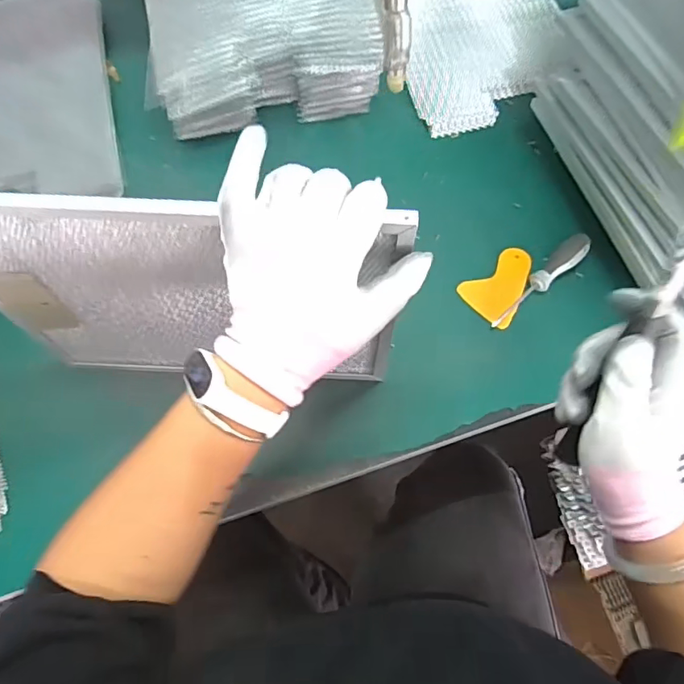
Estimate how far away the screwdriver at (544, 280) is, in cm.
59.2
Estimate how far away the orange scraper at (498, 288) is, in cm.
59.9
